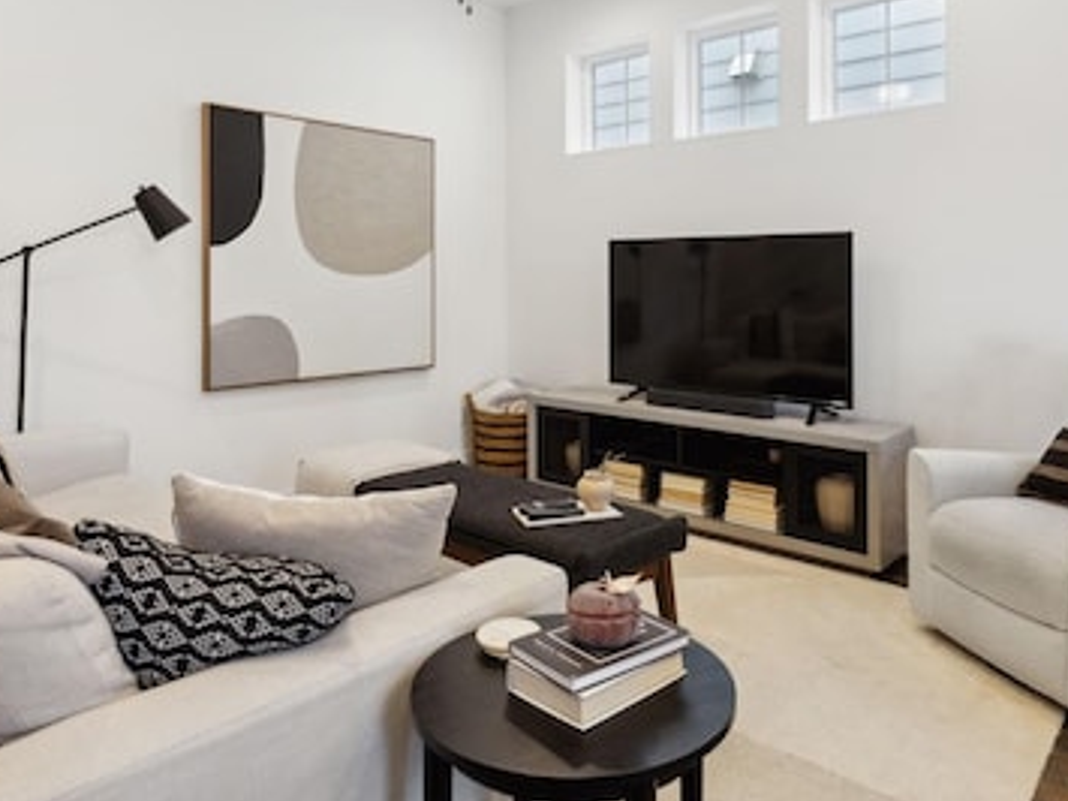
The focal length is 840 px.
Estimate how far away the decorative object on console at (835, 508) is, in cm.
341.6
